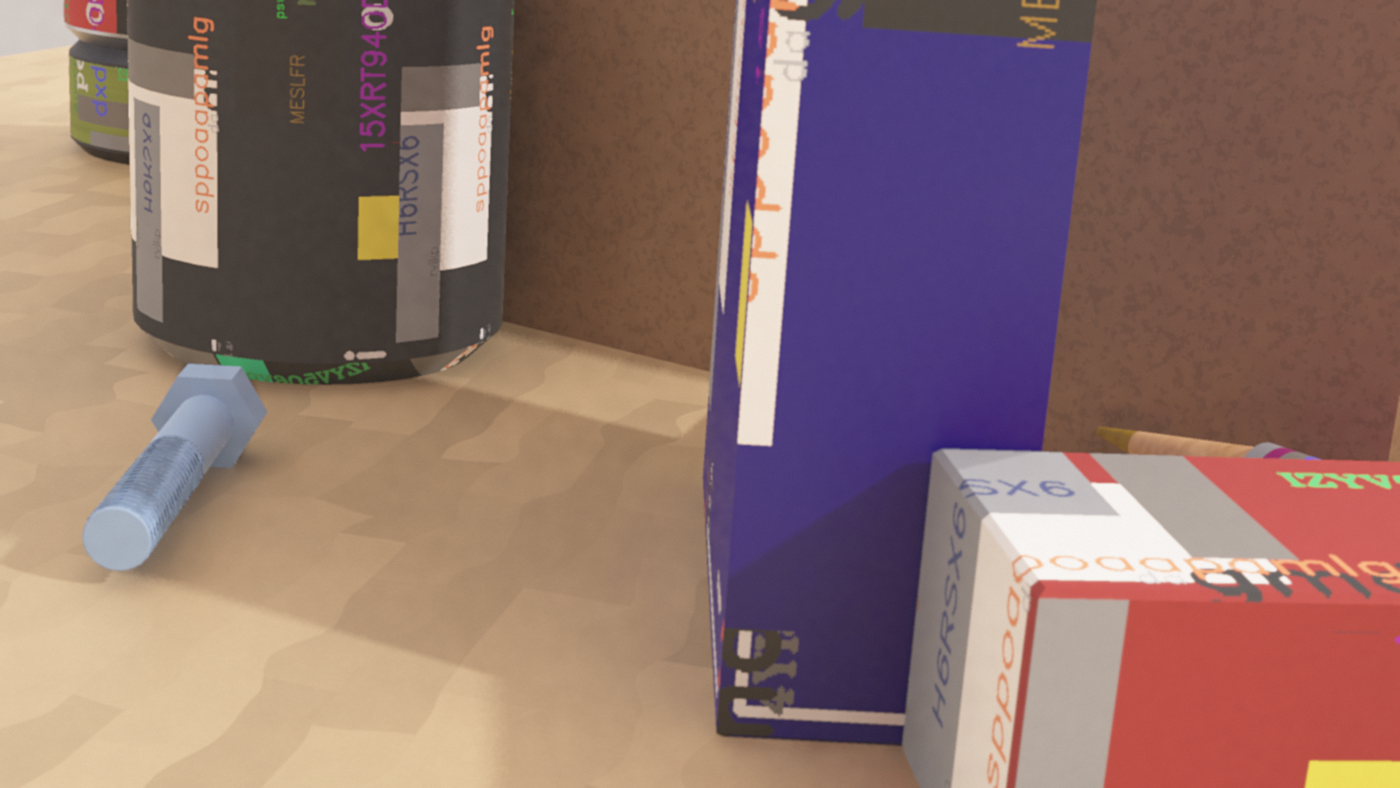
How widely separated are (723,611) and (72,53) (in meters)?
0.426

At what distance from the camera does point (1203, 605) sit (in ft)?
0.607

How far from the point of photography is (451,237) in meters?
0.372

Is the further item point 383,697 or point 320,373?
point 320,373

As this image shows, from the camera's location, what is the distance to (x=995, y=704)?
0.644ft

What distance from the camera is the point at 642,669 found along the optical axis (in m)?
0.255

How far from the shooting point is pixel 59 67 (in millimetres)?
787

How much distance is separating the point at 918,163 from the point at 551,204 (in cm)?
20.8

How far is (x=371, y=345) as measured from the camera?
0.367 metres

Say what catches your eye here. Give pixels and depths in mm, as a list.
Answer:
- bolt (174, 462): 287 mm

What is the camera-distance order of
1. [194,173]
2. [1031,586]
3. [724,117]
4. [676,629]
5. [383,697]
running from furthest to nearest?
1. [724,117]
2. [194,173]
3. [676,629]
4. [383,697]
5. [1031,586]

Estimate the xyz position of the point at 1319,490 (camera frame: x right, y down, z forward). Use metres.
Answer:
(0.071, 0.011, 0.218)

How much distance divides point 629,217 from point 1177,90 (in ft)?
0.404

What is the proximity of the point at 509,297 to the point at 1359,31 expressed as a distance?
19.4 centimetres

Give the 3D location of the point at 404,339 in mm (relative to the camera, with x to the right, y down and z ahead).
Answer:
(-58, -11, 371)

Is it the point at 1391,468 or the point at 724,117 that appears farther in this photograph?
the point at 724,117

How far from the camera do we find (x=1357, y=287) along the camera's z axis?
0.322 meters

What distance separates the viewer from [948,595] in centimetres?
21.6
